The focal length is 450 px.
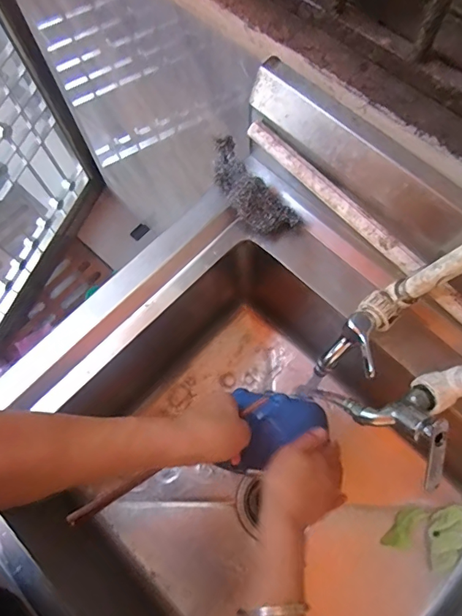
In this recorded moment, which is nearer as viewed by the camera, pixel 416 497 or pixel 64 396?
pixel 64 396

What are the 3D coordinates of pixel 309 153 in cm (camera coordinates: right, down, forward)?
(8.4, -16.6, 48.7)

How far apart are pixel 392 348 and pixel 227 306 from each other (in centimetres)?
29.8

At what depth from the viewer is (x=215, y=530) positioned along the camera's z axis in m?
0.659

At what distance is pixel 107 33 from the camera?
107.3 centimetres

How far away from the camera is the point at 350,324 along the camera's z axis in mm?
438

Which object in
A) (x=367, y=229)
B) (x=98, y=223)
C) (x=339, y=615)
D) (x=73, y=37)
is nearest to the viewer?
(x=367, y=229)

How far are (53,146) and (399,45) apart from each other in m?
0.989

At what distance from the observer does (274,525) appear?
1.392 ft

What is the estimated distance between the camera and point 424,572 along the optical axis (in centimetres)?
62.6

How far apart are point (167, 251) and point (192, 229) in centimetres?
4.3

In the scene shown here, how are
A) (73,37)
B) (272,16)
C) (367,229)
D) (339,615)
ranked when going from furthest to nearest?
(73,37)
(339,615)
(272,16)
(367,229)

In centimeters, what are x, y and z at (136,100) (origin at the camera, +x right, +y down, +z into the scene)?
(-26.8, -58.8, 128.2)

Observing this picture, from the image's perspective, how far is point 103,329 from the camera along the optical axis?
0.525 meters

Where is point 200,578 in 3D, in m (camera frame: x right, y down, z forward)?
(-0.043, 0.381, 0.636)

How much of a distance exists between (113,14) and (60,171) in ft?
1.391

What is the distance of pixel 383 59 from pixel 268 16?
144mm

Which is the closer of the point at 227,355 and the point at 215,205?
the point at 215,205

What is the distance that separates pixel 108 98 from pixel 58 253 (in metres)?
0.478

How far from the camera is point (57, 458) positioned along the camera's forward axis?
347 mm

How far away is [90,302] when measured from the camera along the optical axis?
1.743 feet

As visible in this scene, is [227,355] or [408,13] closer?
[408,13]

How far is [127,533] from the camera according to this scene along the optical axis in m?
0.658
